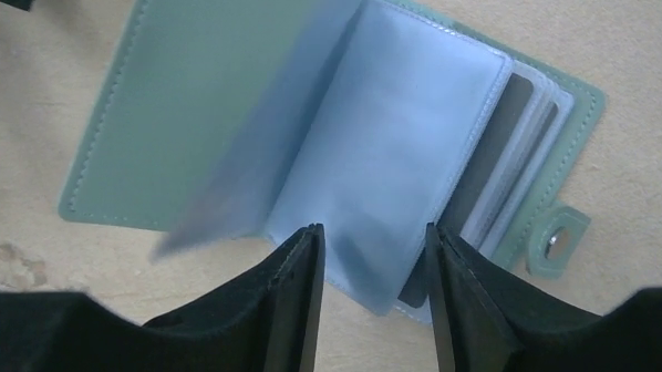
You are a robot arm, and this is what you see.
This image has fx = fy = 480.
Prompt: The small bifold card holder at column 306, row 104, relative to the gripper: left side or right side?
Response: left

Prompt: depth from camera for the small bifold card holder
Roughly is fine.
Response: approx. 164 mm

